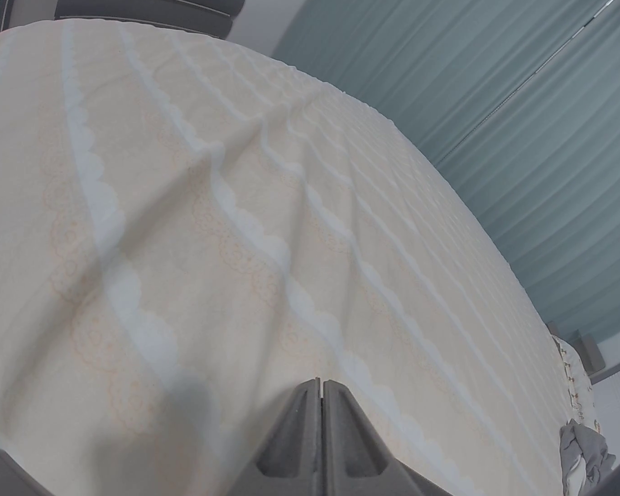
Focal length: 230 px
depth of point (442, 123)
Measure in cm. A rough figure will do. 121 centimetres or so.
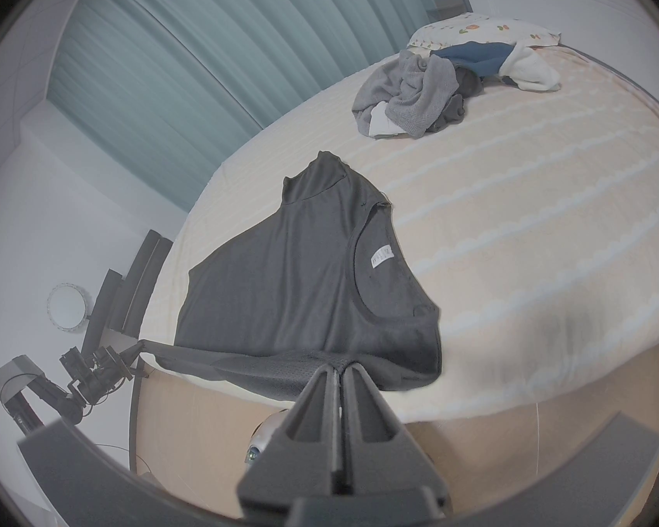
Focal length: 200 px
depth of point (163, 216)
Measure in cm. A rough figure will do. 200 centimetres or so.
